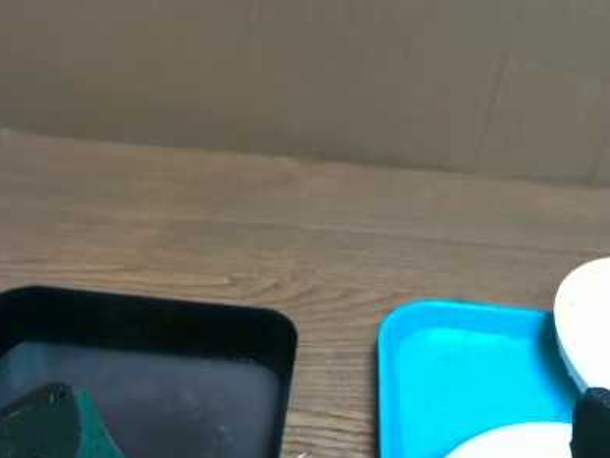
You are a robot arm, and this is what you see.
(1) Tell me how far into the scene the point at [460, 47] sits, measured from the camera. Round it.
Solution: roughly 53 centimeters
(2) I need to know which is nearer the camera, the point at [127, 198] or the point at [50, 248].
Solution: the point at [50, 248]
(3) Where along the depth axis is the point at [450, 438], counting from the camera? Round it.
Solution: roughly 28 centimeters
(4) depth from camera for the point at [584, 115]
Round it.
Solution: roughly 55 centimeters
(5) Does the point at [334, 338] fall at a range of less than 80 centimeters from the camera?
Solution: yes
(6) How far does the camera sit from the point at [350, 79]? Round it.
Solution: roughly 56 centimeters
(7) Let me check the distance from the point at [50, 248] to the point at [584, 115]. Round it.
Solution: roughly 55 centimeters
